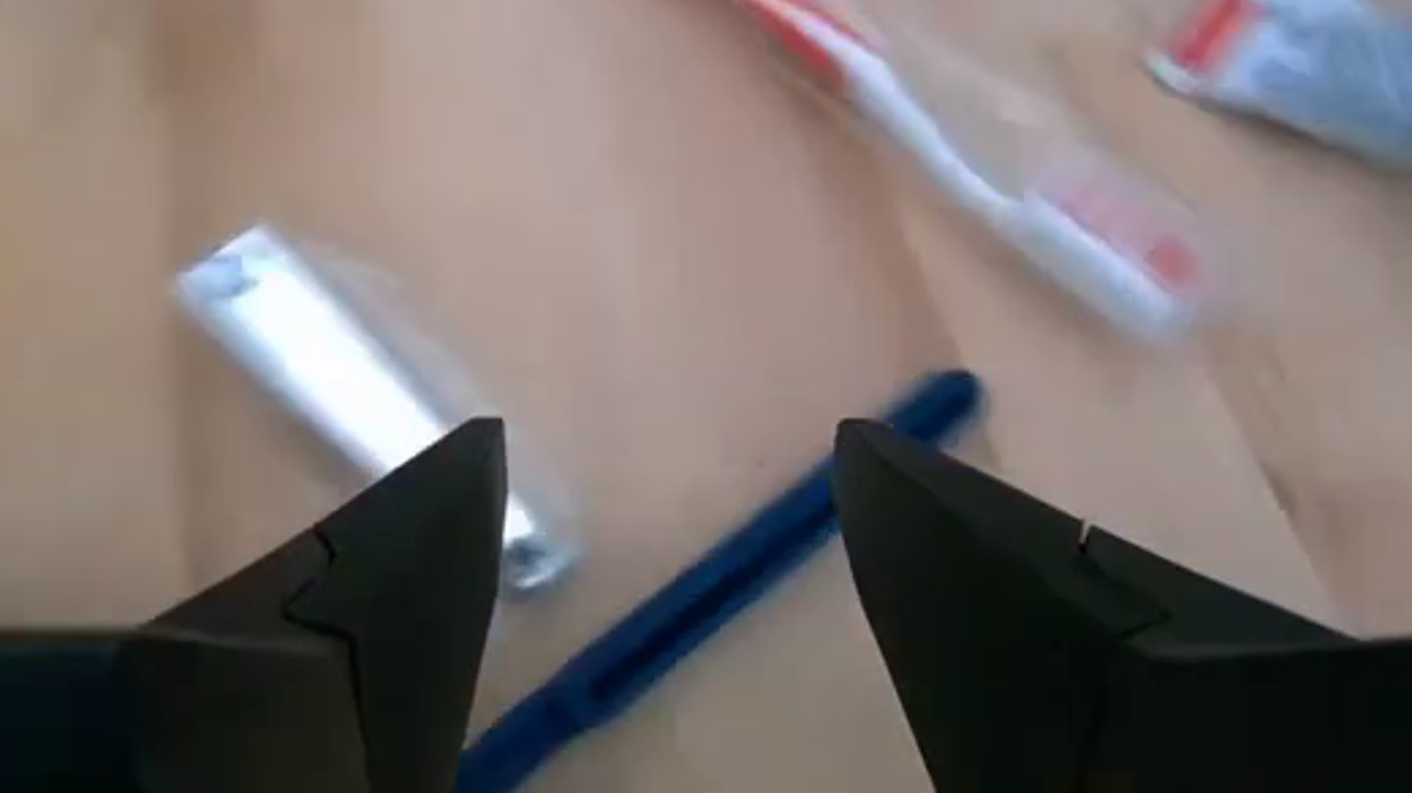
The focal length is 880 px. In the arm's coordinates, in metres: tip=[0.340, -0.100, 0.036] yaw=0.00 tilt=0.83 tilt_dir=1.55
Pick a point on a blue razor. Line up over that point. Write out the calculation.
Blue razor: pixel (739, 598)
Where the gripper would land: (653, 545)
Gap right in the image ≈ 0.013 m
Gap up in the image ≈ -0.009 m
Image right, in the arm's axes = (cos(yaw), sin(yaw)) = (cos(0.00), sin(0.00)) = (1.000, 0.000)
Image up, in the arm's axes = (-sin(yaw), cos(yaw)) = (0.000, 1.000)
Move = gap right × image right + gap up × image up = 0.013 × (1.000, 0.000) + (-0.009) × (0.000, 1.000) = (0.013, -0.009) m
Goal = tip + move = (0.340, -0.100) + (0.013, -0.009) = (0.353, -0.109) m
Distance to move = √(0.013² + (-0.009)²) = 0.016 m
Lined up before moving (within 0.02 m)? 0.016 < 0.02, so yes
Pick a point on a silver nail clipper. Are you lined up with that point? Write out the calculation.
Silver nail clipper: pixel (351, 381)
Where the gripper would land: (653, 545)
Gap right in the image ≈ -0.051 m
Gap up in the image ≈ 0.023 m
Image right, in the arm's axes = (cos(yaw), sin(yaw)) = (cos(0.00), sin(0.00)) = (1.000, 0.000)
Image up, in the arm's axes = (-sin(yaw), cos(yaw)) = (0.000, 1.000)
Move = gap right × image right + gap up × image up = -0.051 × (1.000, 0.000) + 0.023 × (0.000, 1.000) = (-0.051, 0.023) m
Goal = tip + move = (0.340, -0.100) + (-0.051, 0.023) = (0.289, -0.077) m
Distance to move = √((-0.051)² + 0.023²) = 0.056 m
Lined up (within 0.02 m)? 0.056 ≥ 0.02, so no
